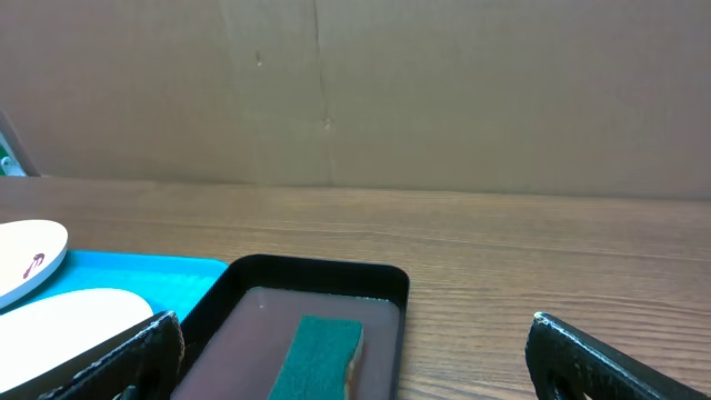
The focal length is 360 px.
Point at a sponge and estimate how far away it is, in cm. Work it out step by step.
Pixel: (322, 350)
Edges: (287, 352), (348, 370)
Span in pixels = √((348 − 287)² + (370 − 352)²) = 64 px
Physical span ≈ 5.0 cm
Distance from the camera = focal length × physical span / span in pixels = 360 × 5.0 / 64 = 28.1 cm
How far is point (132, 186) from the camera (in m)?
0.71
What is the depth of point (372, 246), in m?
0.47
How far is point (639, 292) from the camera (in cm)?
36.5
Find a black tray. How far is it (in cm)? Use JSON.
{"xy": [322, 276], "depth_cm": 37.6}
